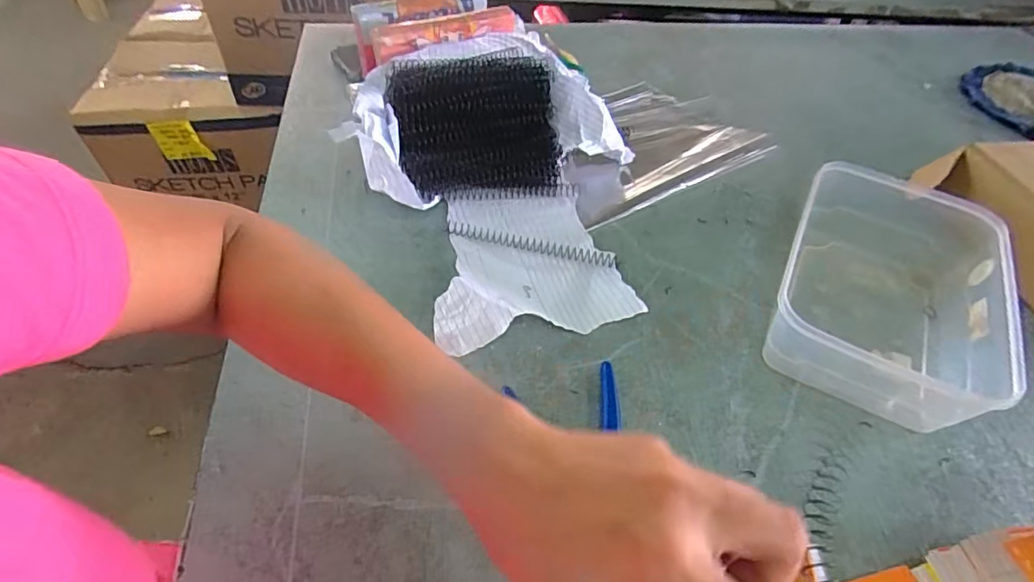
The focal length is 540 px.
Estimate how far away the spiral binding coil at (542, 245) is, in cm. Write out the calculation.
Endpoints: (448, 229), (617, 261)
True size ≈ 16.0 cm
Apparent size = √((617 − 448)² + (261 − 229)²) = 172 px
Depth = focal length × true size / apparent size = 540 × 16.0 / 172 = 50.2 cm
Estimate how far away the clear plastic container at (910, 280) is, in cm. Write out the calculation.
Endpoints: (777, 295), (1027, 378)
True size ≈ 22.4 cm
Apparent size = √((1027 − 777)² + (378 − 295)²) = 263 px
Depth = focal length × true size / apparent size = 540 × 22.4 / 263 = 46.0 cm
